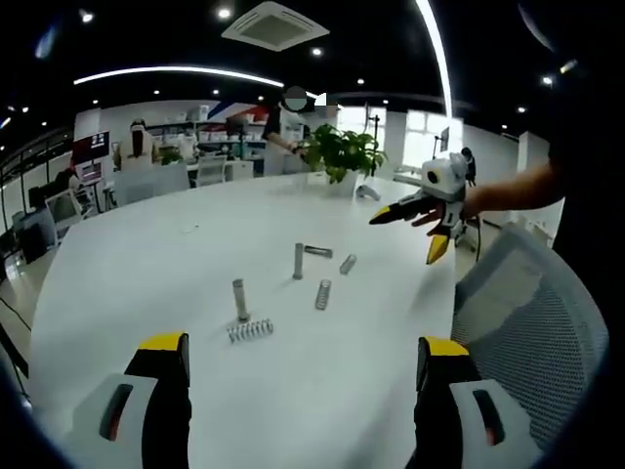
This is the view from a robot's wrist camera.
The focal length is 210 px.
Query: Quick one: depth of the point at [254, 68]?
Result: Approximately 3240 mm.
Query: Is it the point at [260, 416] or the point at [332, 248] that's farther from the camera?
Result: The point at [332, 248] is further away.
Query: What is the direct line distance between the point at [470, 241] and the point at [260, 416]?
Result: It comes to 3866 mm.
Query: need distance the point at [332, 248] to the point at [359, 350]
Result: It's about 248 mm.
